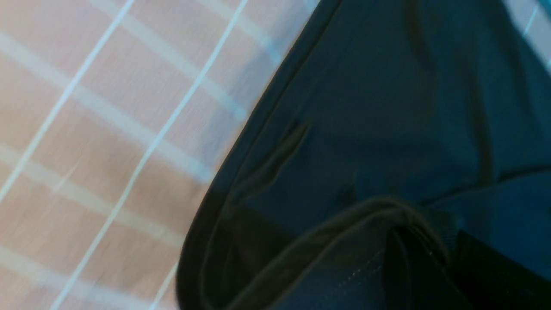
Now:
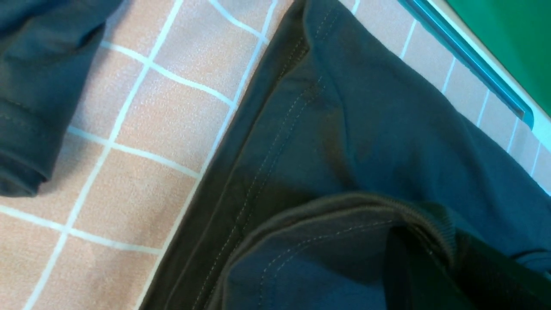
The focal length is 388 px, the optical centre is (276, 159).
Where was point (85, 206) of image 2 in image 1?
[241, 13]
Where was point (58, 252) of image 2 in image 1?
[222, 42]
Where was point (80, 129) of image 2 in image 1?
out of view
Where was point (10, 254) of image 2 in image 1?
[194, 33]
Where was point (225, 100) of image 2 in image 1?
out of view
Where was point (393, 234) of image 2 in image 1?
on the gripper
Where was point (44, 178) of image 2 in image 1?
out of view
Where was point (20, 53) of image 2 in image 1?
out of view
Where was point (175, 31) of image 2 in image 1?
out of view
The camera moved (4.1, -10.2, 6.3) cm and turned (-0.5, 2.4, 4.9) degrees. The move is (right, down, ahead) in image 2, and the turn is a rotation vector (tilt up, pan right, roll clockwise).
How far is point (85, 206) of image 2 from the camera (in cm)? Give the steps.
In image 1: (241, 13)
Lens distortion: small
With the camera's turn undone = (241, 13) rotated by (0.5, -2.4, -4.9) degrees = (212, 13)
Shift in y = 13 - 206 = -193 px
Pixels from centre = 13 - 159 = -146 px
Depth = (focal length * move down - pixels from centre * move ahead) / shift = (388 * (-10.2) - (-146) * 6.3) / (-193) = (-3957.6 - (-919.8)) / (-193) = -3037.8 / (-193) = 15.7 cm
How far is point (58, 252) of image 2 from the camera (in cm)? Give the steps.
In image 1: (222, 42)
Lens distortion: small
With the camera's turn undone = (222, 42) rotated by (0.5, -2.4, -4.9) degrees = (195, 43)
Shift in y = 43 - 252 = -209 px
Pixels from centre = 43 - 159 = -116 px
Depth = (focal length * move down - pixels from centre * move ahead) / shift = (388 * (-10.2) - (-116) * 6.3) / (-209) = (-3957.6 - (-730.8)) / (-209) = -3226.8 / (-209) = 15.4 cm
